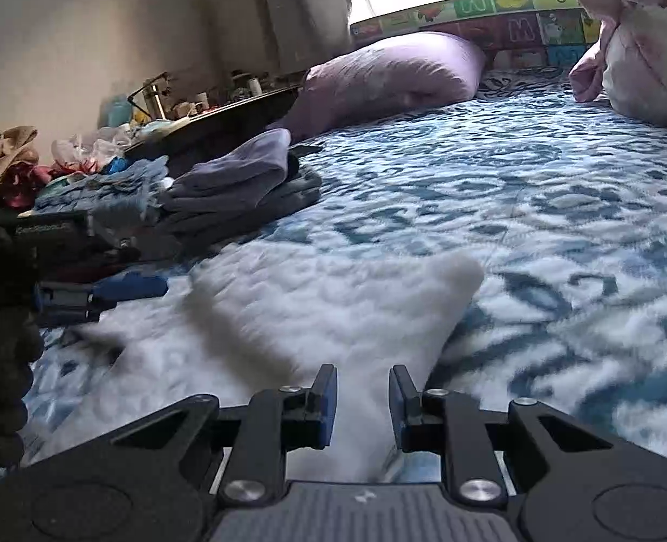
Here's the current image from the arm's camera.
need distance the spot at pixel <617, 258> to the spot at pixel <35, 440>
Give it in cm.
49.1 centimeters

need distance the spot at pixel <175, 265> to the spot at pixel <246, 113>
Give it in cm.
147.6 centimeters

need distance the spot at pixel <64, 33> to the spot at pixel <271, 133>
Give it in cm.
180.4 centimeters

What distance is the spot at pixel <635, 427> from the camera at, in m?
0.134 meters

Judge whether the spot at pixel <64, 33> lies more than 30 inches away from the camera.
Yep

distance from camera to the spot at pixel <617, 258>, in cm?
25.0 centimeters

